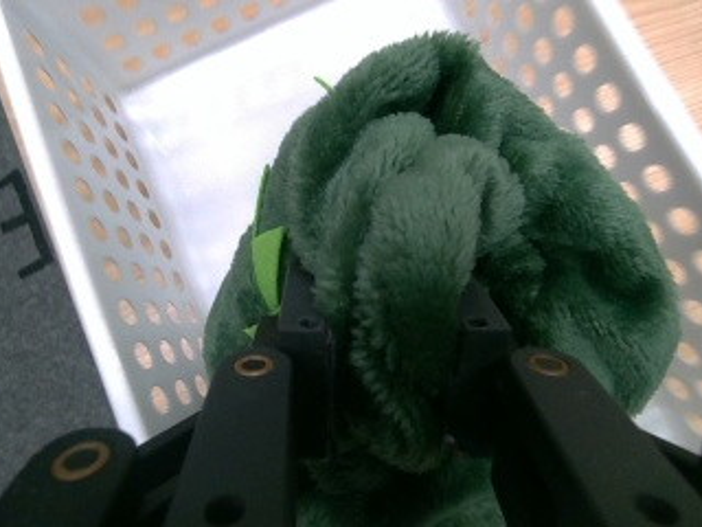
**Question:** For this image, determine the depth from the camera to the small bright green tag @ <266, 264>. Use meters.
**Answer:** 0.097 meters

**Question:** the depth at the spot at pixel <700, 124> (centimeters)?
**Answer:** 21.0 centimeters

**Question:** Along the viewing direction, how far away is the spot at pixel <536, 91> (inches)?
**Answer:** 7.1 inches

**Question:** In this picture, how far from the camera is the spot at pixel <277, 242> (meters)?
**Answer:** 0.096 meters

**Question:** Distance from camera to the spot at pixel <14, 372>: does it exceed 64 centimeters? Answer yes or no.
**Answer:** yes

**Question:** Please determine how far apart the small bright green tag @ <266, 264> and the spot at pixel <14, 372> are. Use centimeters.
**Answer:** 93.2 centimeters

